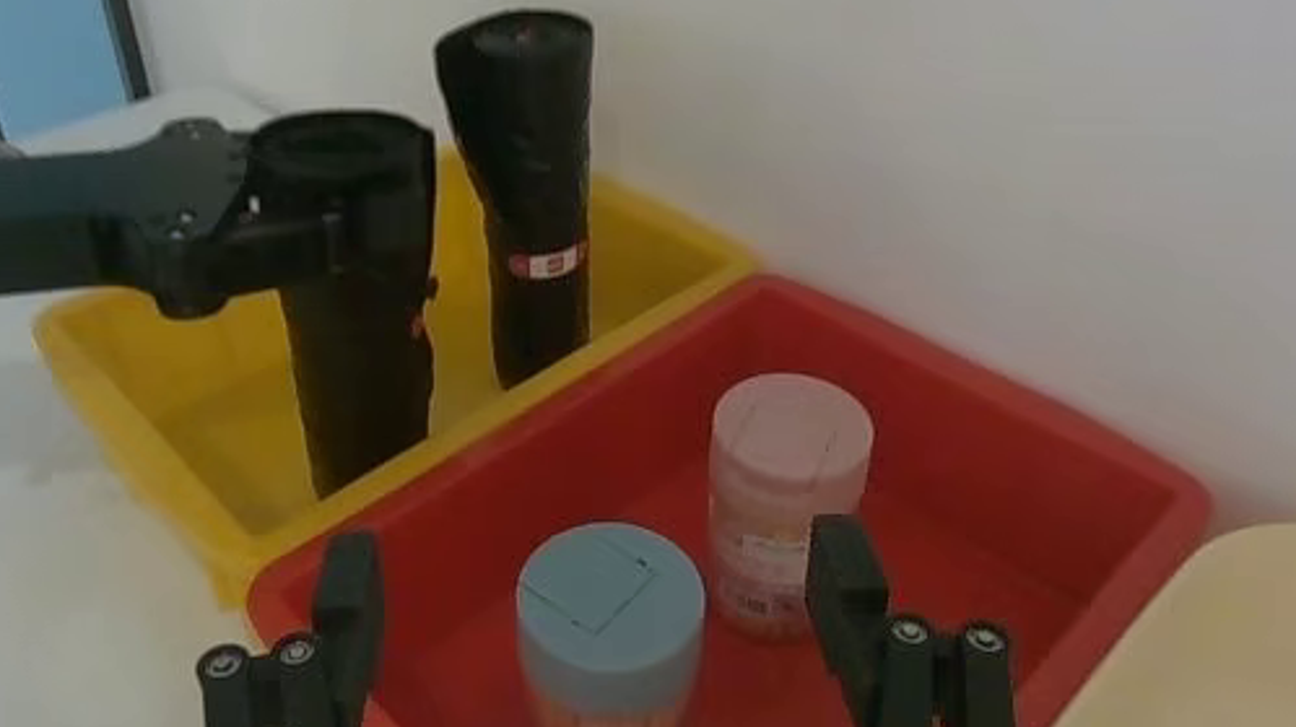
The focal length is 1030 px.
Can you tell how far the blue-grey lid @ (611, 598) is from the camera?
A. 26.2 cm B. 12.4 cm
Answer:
A
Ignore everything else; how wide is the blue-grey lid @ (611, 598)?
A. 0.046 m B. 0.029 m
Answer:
A
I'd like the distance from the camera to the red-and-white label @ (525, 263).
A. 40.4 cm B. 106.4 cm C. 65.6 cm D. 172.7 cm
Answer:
A
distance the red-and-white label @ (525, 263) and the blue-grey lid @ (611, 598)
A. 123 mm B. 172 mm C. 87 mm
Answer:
B
